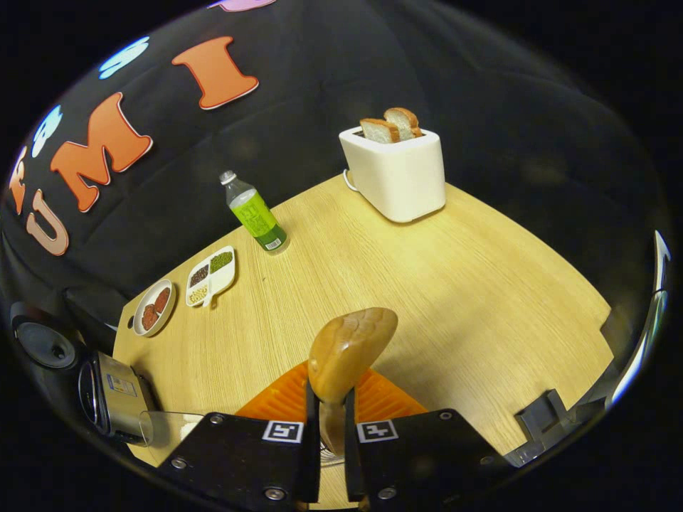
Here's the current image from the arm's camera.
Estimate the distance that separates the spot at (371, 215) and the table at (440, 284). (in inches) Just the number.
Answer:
8.9
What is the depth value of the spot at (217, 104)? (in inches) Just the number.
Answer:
15.3
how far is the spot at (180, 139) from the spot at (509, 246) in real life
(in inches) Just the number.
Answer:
29.9
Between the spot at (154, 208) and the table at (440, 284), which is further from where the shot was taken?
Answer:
spot at (154, 208)
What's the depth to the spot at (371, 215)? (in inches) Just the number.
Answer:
17.9
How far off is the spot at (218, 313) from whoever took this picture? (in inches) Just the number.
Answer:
15.6
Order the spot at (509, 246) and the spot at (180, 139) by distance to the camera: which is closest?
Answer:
spot at (509, 246)
